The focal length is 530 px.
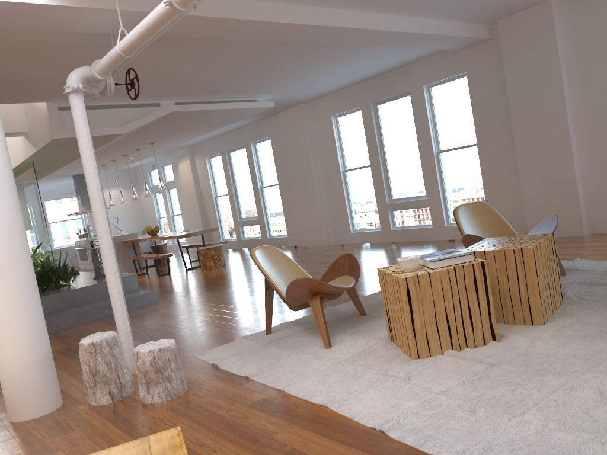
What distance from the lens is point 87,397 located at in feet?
11.3

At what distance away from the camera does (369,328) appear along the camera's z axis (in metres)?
4.00

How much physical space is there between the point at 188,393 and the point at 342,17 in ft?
12.4

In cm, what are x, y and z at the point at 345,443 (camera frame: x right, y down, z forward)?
(19, 95, 232)

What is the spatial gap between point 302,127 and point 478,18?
4.19 meters

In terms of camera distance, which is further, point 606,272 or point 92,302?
point 92,302

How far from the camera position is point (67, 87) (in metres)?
3.76

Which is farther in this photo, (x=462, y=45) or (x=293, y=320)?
(x=462, y=45)

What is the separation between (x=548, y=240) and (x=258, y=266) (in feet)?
6.86

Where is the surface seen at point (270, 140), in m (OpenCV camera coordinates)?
(-0.71, -1.84, 11.14)

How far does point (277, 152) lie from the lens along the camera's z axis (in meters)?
10.8

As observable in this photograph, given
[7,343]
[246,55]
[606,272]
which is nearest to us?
[7,343]

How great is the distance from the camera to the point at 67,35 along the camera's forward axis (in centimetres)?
430

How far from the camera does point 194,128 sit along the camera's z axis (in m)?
9.32

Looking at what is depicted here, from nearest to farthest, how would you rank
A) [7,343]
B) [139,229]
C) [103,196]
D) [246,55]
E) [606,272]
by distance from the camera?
[7,343] → [103,196] → [606,272] → [246,55] → [139,229]

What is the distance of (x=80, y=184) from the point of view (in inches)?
533

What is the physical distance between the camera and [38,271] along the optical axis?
24.2 ft

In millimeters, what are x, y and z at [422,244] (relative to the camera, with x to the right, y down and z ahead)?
(1803, 256, 7975)

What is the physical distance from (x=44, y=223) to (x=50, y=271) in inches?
45.0

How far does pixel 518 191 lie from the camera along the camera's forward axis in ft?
22.8

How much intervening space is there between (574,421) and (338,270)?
241cm

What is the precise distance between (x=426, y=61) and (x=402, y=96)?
0.70 meters

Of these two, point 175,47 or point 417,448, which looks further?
point 175,47
